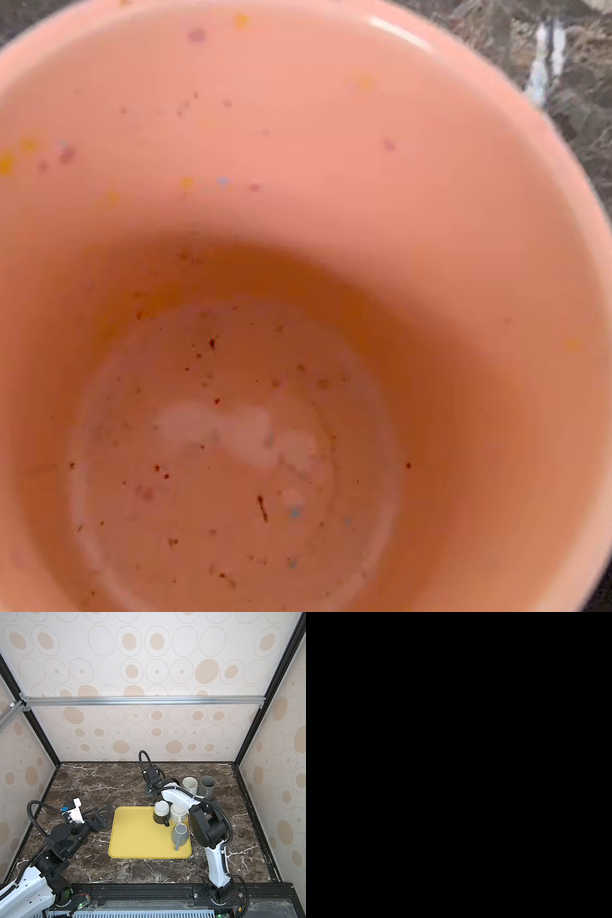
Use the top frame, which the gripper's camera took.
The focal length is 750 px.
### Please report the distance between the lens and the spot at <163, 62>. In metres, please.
Seen from the camera, the spot at <163, 62> lies at a depth of 0.100 m.

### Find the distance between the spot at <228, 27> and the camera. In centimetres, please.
In this image, the depth of the spot at <228, 27> is roughly 9.9 cm.

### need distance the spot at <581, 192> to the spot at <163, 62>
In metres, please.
The spot at <163, 62> lies at a distance from the spot at <581, 192> of about 0.055 m.

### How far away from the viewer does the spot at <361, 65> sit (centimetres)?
The estimated depth of the spot at <361, 65> from the camera is 10.1 cm.

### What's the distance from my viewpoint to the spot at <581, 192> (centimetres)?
The range from the camera to the spot at <581, 192> is 9.4 cm.

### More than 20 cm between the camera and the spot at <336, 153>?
no

